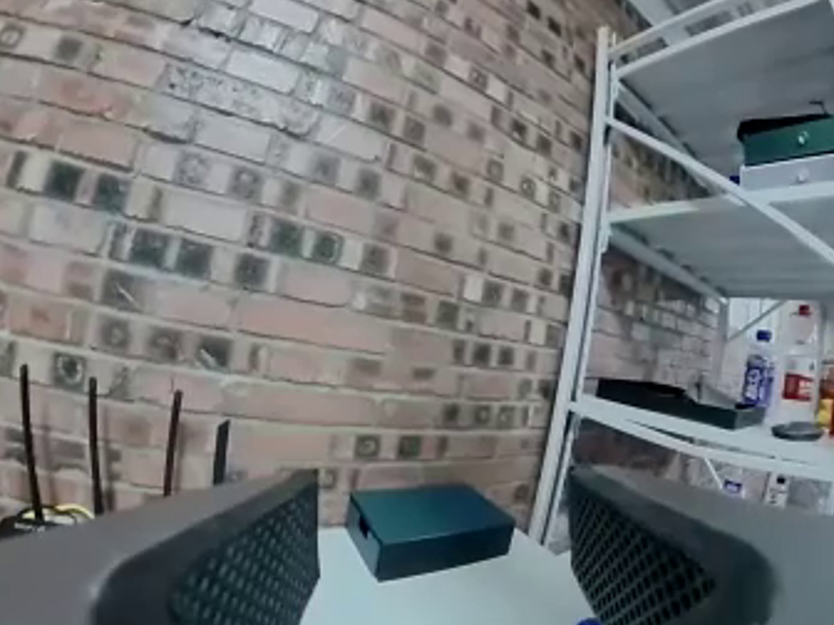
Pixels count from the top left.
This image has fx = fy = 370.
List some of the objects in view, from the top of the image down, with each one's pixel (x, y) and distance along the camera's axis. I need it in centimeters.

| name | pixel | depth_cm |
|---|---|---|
| blue bottle | [760, 368] | 71.2 |
| black tray | [728, 415] | 54.7 |
| dark green box | [420, 529] | 48.4 |

